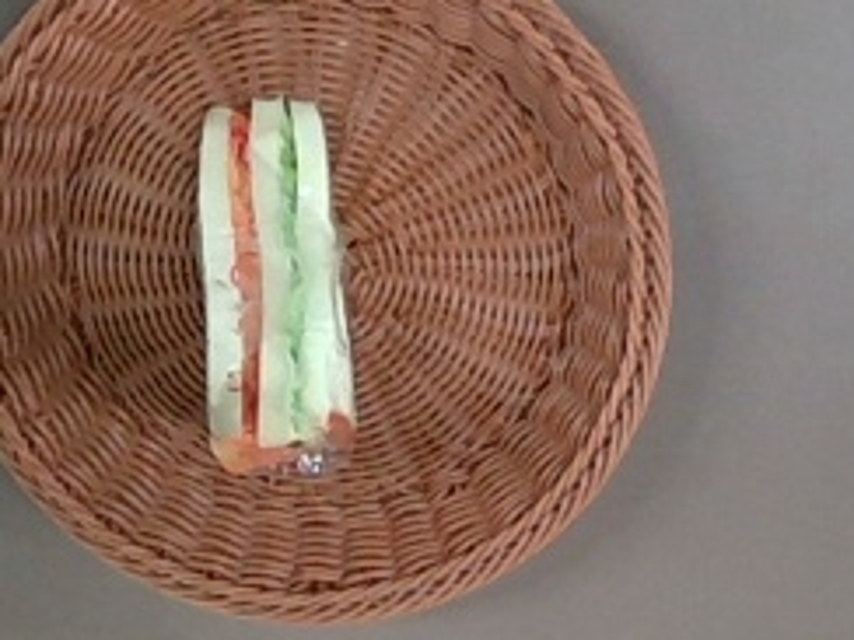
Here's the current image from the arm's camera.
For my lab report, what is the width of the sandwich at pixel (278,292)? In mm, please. About 51 mm
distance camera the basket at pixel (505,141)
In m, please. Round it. About 0.57 m
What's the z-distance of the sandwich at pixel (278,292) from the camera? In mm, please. About 507 mm
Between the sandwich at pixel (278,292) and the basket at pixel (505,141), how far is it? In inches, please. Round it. About 5 in
